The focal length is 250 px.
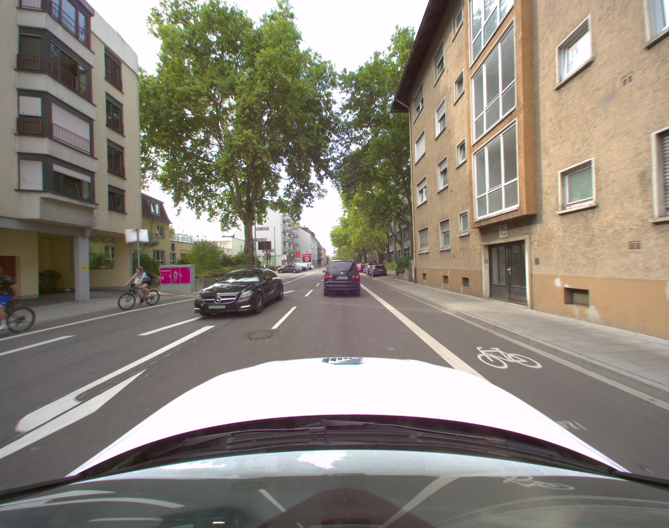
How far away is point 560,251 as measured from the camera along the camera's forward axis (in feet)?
19.8

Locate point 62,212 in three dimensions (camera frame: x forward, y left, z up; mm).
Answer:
(11248, 12418, 2213)

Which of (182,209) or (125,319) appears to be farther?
(182,209)

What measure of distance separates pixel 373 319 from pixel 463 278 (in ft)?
20.2

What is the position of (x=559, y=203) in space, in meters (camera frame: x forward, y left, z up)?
(6.02, -5.30, 1.39)

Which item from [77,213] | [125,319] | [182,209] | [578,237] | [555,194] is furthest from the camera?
[182,209]

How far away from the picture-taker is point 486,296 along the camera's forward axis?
9049mm

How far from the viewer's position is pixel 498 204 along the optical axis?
804 cm

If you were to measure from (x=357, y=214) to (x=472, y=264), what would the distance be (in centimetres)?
3708

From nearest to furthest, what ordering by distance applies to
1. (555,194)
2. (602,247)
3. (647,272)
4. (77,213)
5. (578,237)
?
(647,272) < (602,247) < (578,237) < (555,194) < (77,213)

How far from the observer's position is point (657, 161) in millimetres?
4249

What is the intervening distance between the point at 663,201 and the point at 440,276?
9066 millimetres

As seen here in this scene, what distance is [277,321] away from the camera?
6.51 metres

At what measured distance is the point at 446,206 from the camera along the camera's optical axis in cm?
1203

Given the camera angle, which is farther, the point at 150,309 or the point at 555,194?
the point at 150,309

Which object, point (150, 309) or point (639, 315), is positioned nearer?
point (639, 315)

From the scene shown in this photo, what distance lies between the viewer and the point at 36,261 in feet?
42.1

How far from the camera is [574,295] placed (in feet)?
19.2

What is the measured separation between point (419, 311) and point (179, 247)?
40.5 meters

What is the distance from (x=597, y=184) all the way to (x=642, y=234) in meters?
1.29

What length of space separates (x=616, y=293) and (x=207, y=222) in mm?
38071

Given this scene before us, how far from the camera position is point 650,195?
4312 millimetres

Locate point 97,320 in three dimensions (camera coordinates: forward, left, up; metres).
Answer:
(8.01, 7.74, -1.84)
